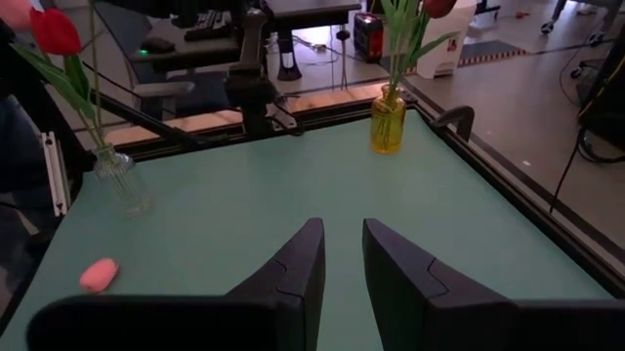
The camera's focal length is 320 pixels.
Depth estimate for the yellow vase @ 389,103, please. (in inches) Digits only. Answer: 23.0
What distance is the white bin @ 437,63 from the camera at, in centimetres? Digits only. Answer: 284.5
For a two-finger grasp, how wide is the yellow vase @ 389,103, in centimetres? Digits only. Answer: 6.3
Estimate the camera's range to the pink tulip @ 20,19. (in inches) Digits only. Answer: 12.7
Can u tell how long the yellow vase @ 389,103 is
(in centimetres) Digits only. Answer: 11.9
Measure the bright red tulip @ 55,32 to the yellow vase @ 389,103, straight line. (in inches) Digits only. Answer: 19.0
